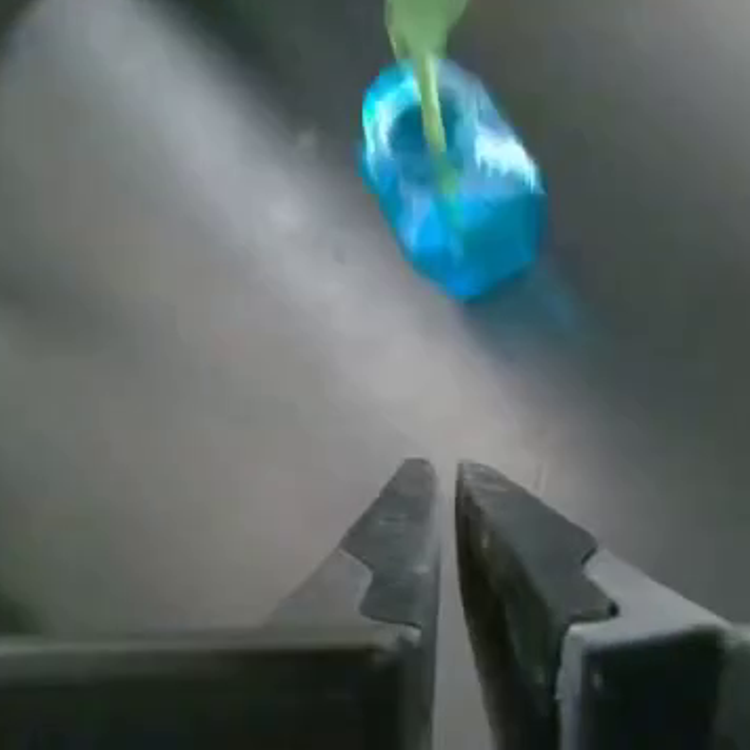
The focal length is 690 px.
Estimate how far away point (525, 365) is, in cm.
36.7
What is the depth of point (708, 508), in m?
0.32
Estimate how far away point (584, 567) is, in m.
0.07
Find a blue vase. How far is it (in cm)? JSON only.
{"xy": [466, 211], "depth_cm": 29.2}
